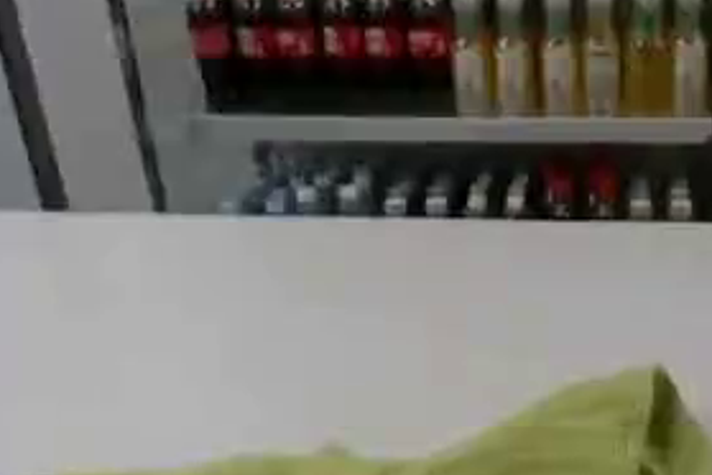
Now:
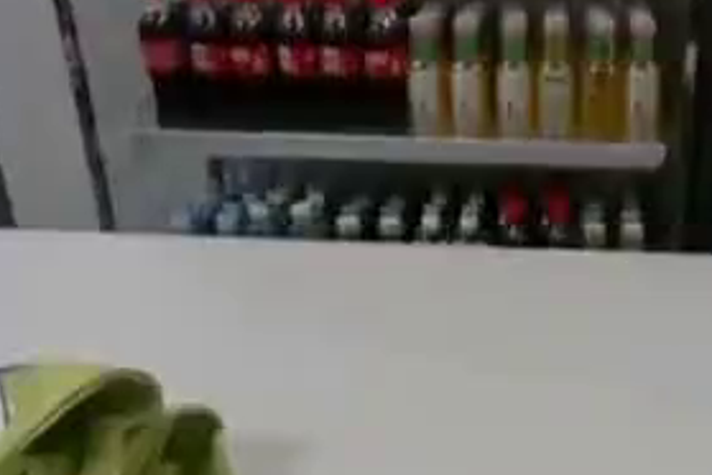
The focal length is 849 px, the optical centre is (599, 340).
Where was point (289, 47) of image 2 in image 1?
[334, 29]
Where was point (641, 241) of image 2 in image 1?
[690, 216]
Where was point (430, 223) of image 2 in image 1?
[476, 203]
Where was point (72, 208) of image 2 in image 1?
[125, 195]
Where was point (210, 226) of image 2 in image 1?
[259, 210]
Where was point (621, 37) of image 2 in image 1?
[666, 9]
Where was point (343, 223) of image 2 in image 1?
[390, 204]
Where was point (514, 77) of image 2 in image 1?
[558, 54]
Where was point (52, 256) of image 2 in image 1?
[110, 238]
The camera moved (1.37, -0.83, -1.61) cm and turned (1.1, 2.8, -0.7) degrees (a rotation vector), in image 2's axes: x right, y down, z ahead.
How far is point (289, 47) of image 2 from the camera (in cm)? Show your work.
Same point in image 1: (334, 29)
Lens distortion: small
Without the rotation = (334, 29) rotated by (-1.1, -2.8, 0.7) degrees = (294, 39)
Shift in y = 39 - 47 = -8 px, too small to triangulate
Estimated depth ≈ 135.8 cm
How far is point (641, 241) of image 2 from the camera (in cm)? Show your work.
Same point in image 1: (690, 216)
Lens distortion: small
Without the rotation = (690, 216) rotated by (-1.1, -2.8, 0.7) degrees = (649, 234)
Shift in x = 649 - 641 = 8 px, too small to triangulate
Estimated depth ≈ 149.5 cm
